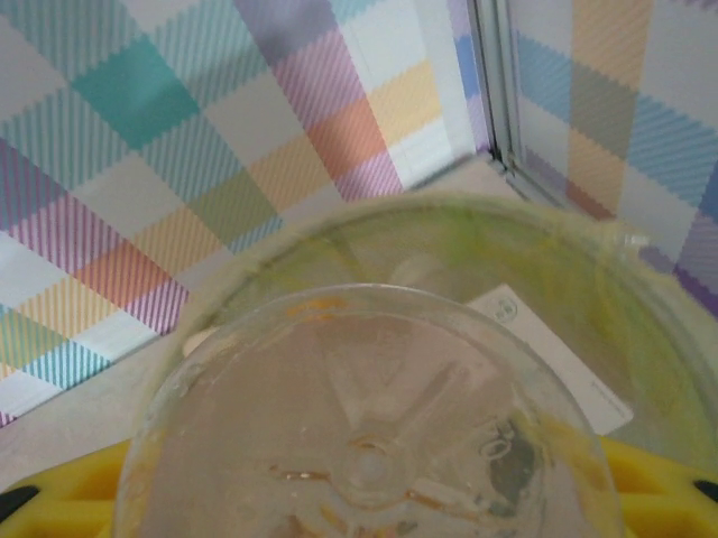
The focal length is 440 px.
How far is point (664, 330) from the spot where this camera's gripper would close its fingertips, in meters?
0.146

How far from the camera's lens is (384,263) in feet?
0.927

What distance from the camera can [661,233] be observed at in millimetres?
468

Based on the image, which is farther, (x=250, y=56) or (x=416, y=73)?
(x=416, y=73)

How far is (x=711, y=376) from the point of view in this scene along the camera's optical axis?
0.155 m

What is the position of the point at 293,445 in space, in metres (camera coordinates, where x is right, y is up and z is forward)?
(-0.009, -0.026, 0.066)

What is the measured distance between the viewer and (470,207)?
0.239 m

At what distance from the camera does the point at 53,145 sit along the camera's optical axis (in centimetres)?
44.9

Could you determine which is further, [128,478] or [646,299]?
[646,299]

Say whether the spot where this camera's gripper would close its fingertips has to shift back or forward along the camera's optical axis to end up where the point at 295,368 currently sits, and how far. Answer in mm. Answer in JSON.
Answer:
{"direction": "back", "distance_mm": 17}

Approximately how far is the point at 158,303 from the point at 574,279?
57.9cm

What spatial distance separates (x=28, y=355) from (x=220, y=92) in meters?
0.466

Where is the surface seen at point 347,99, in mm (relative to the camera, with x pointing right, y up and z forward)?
(-8, 209, 536)

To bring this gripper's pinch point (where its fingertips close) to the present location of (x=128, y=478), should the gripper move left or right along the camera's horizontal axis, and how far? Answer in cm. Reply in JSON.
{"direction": "left", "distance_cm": 3.5}

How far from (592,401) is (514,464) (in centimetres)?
14.3

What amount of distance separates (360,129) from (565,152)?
0.263 metres

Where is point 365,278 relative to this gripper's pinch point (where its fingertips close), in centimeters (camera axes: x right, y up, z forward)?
(0.6, 3.0, 20.3)

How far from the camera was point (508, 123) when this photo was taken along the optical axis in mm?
622

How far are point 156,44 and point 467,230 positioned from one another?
1.208 feet

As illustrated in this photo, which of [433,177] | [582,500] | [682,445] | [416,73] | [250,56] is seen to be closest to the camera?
[582,500]

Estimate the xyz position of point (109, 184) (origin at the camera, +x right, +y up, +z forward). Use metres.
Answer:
(-0.278, 0.098, 0.497)

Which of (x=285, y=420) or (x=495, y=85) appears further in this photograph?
(x=495, y=85)

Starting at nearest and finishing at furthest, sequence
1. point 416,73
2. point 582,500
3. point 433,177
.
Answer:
1. point 582,500
2. point 416,73
3. point 433,177

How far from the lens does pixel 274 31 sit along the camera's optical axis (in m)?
0.455

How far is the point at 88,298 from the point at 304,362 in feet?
2.037

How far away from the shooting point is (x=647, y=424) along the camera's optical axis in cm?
18.9

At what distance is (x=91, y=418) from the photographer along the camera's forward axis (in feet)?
2.068
